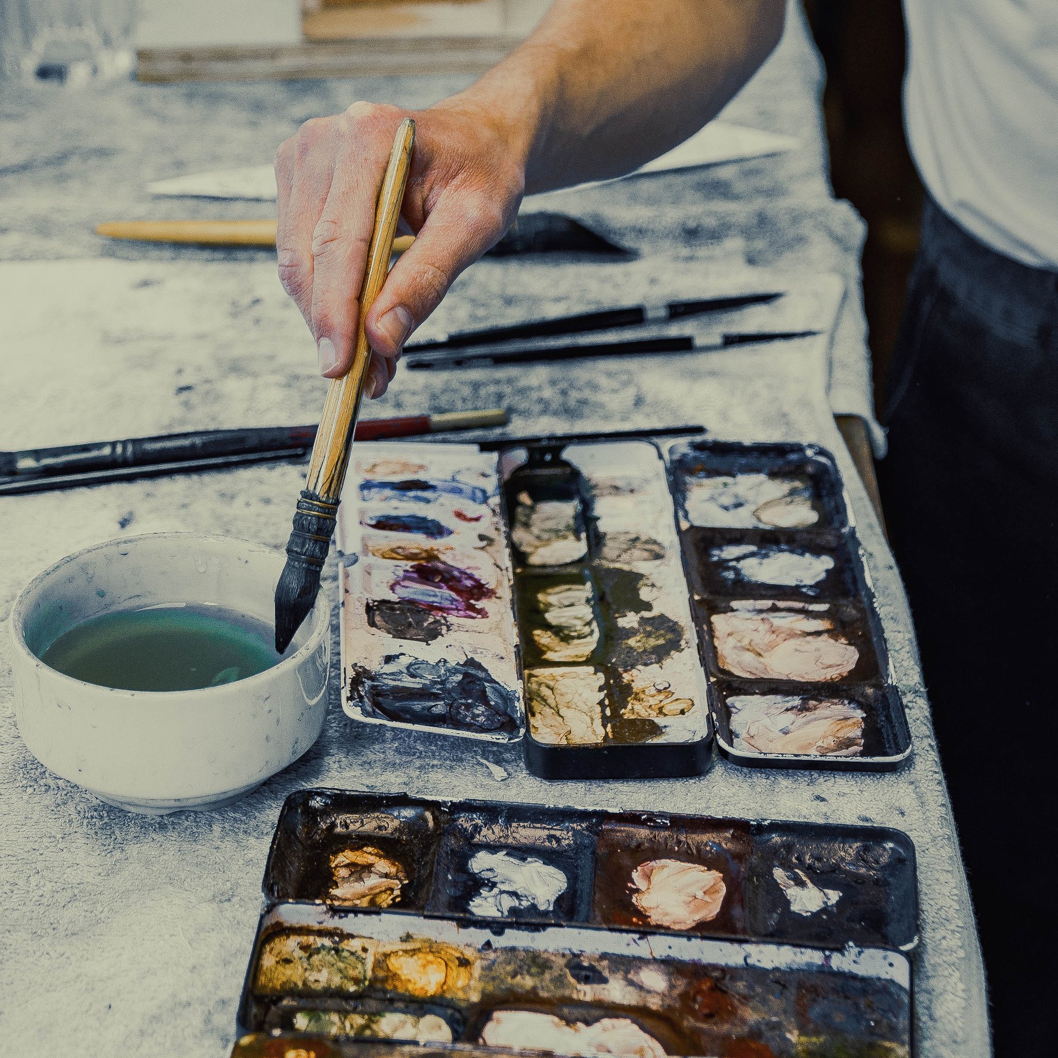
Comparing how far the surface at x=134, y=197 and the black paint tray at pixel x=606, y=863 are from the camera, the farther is the surface at x=134, y=197.
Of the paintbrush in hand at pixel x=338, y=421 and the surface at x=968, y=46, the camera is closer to the paintbrush in hand at pixel x=338, y=421.
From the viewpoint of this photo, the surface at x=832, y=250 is 113.6 cm away.
